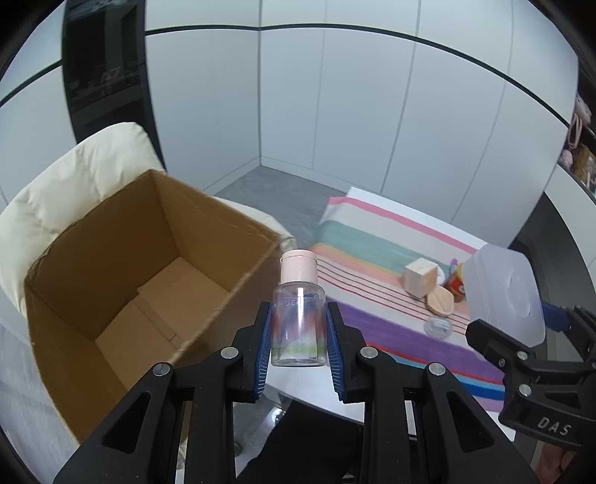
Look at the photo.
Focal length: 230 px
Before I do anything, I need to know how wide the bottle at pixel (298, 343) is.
Approximately 1.1 inches.

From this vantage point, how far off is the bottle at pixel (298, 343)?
Approximately 4.1 inches.

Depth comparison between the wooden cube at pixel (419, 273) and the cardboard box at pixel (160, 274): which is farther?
The cardboard box.

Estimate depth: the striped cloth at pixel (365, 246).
Approximately 18.4 inches.

